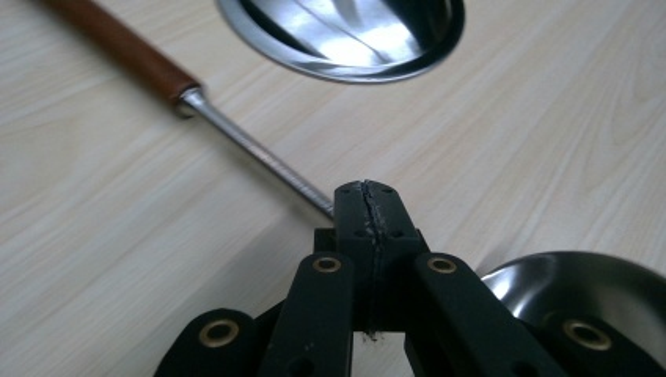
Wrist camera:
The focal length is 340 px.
Check whether the distance from the camera to the point at (129,63) is below 3 in. No
Check whether the distance from the camera to the point at (124,90) is below 10 in. Yes
Check whether the distance from the camera to the point at (435,179) is below 8.7 in. Yes
